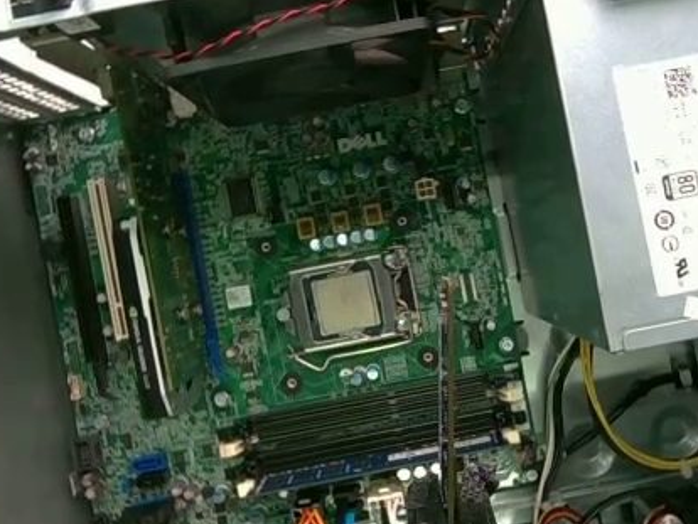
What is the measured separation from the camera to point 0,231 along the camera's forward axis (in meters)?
0.347

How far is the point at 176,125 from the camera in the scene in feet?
1.214

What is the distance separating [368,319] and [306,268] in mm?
43

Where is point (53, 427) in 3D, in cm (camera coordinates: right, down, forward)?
(-15.2, 8.5, 35.8)

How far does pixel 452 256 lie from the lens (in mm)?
360

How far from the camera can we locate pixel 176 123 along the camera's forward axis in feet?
1.214

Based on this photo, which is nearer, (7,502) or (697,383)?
(7,502)

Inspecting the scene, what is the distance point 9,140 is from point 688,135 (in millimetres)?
334

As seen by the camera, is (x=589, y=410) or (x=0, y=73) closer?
(x=0, y=73)

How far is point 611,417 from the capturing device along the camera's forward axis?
1.181 ft

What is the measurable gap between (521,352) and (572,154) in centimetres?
17.5

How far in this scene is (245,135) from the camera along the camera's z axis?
1.207 ft

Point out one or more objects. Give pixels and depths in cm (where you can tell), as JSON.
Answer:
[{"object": "silver power supply", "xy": [680, 171], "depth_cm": 21.4}, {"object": "ram", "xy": [447, 393]}]

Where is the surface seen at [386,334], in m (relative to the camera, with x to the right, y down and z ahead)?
(0.021, 0.039, 0.359)

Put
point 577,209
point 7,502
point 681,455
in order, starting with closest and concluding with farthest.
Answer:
point 577,209 → point 7,502 → point 681,455

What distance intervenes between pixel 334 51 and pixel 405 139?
12.4cm

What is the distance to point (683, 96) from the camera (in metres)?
0.213

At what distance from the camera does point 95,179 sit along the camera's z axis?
37.3 cm
